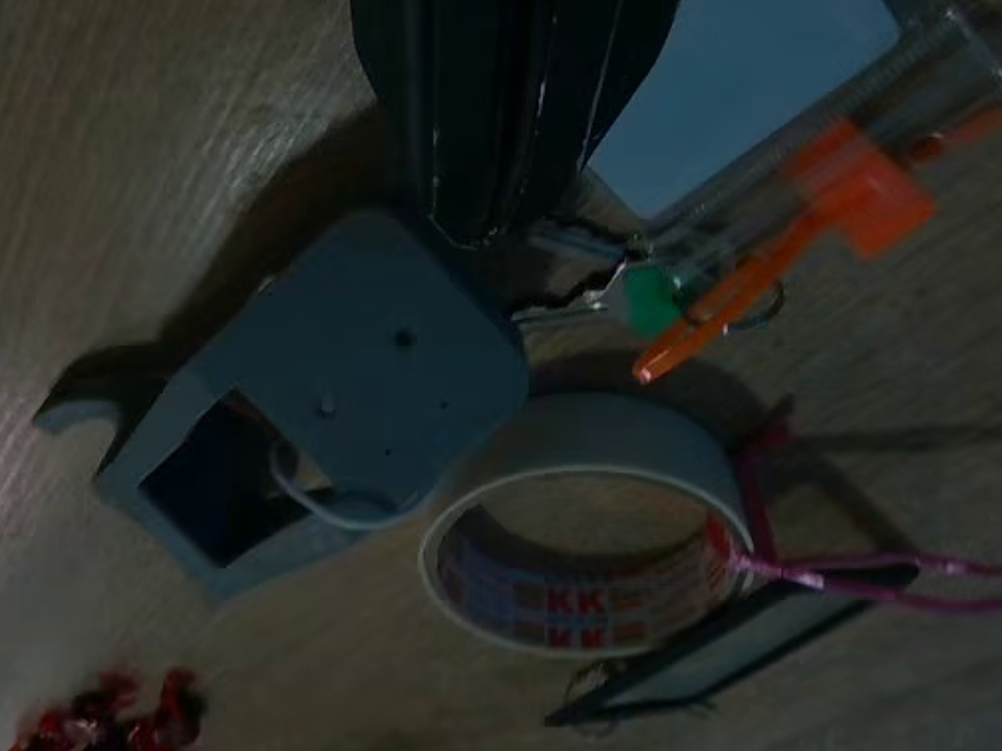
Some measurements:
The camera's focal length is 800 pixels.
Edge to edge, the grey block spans 60 mm.
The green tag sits 179 mm from the camera.
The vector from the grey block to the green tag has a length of 72 mm.
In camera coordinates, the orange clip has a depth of 159 mm.
